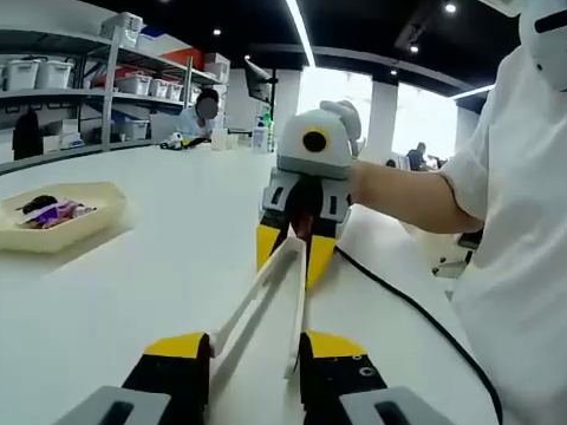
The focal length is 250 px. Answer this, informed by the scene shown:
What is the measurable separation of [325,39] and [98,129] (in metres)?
4.218

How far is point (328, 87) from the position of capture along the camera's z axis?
510.1 centimetres

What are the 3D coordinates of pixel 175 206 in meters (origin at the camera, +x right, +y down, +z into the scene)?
(-0.159, -0.011, 0.347)

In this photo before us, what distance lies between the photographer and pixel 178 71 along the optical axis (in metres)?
3.166

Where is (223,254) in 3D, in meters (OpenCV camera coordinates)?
(-0.057, 0.040, 0.233)

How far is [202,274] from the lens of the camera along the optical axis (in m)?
0.194

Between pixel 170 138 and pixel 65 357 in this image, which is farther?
pixel 170 138

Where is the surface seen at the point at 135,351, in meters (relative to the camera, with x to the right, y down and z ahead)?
(-0.081, 0.078, 0.106)

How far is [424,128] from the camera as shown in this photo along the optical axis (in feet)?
15.617

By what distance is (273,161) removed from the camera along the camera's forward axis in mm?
1020

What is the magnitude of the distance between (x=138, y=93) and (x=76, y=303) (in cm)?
302.1

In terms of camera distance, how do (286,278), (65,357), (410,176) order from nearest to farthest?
(65,357), (286,278), (410,176)

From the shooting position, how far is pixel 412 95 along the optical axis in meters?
4.659

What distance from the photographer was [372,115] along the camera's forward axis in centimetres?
501.0

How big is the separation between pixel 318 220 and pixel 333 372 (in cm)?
15.9

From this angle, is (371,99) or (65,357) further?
(371,99)

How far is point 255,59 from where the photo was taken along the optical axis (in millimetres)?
5039

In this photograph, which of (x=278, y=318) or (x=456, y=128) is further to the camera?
(x=456, y=128)

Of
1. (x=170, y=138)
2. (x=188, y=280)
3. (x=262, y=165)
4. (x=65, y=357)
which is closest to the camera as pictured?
(x=65, y=357)

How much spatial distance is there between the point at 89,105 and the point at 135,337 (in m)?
3.247

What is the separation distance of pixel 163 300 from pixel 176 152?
1.013 metres

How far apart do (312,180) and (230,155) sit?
2.857ft

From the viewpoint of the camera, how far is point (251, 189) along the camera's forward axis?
498mm
